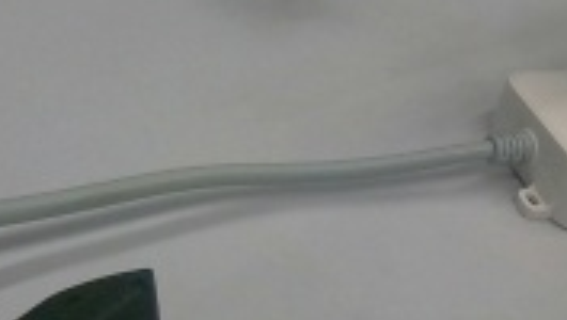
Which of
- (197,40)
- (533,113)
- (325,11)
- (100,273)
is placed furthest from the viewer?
(325,11)

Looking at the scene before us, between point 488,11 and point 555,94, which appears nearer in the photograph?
point 555,94

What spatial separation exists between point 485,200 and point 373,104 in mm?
71

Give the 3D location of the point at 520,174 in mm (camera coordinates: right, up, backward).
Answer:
(92, -5, -263)

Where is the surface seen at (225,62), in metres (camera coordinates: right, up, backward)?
(-0.023, 0.041, -0.321)

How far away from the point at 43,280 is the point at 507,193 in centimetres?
16.2

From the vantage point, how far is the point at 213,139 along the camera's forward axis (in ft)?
0.901

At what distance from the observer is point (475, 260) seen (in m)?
0.230

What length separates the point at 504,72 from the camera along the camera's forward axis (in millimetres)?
340

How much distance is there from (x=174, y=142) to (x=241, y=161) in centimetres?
2.6

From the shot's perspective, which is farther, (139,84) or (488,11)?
(488,11)

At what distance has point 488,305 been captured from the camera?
21.4 centimetres

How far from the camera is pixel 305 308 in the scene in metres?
0.208

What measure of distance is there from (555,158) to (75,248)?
16.3 centimetres

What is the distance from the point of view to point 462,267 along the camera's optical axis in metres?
0.227

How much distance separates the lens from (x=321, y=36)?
1.144 feet

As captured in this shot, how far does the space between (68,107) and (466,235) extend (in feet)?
0.503

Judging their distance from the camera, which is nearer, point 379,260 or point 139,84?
point 379,260

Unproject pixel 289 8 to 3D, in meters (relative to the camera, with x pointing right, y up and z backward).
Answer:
(0.006, 0.076, -0.369)

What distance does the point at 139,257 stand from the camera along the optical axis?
0.727 feet

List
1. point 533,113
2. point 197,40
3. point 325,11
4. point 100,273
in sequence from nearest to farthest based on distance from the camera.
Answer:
1. point 100,273
2. point 533,113
3. point 197,40
4. point 325,11

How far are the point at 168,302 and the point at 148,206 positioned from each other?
0.139 ft

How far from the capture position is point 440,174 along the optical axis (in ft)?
0.879
